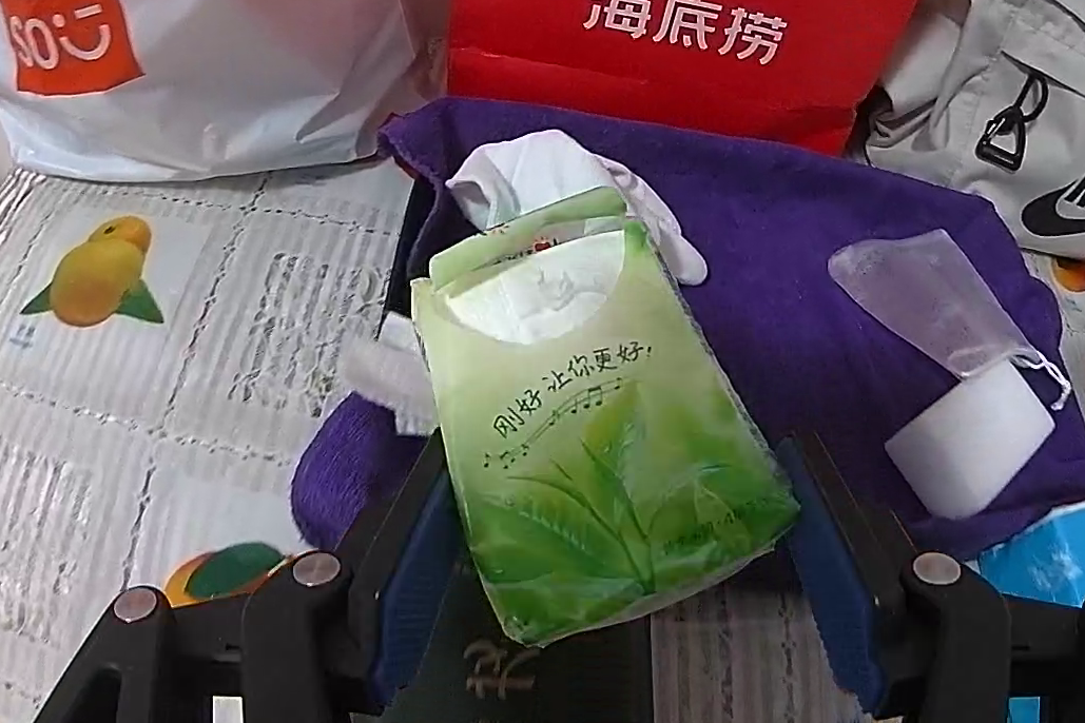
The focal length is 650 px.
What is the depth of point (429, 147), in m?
0.27
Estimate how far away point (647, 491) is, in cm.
9.7
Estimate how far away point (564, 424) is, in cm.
10.3
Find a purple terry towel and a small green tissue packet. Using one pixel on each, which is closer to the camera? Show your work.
Purple terry towel: pixel (767, 214), depth ≈ 34.2 cm
Small green tissue packet: pixel (614, 475), depth ≈ 9.8 cm
Compare the depths: 9.8 < 34.2
Closer: small green tissue packet
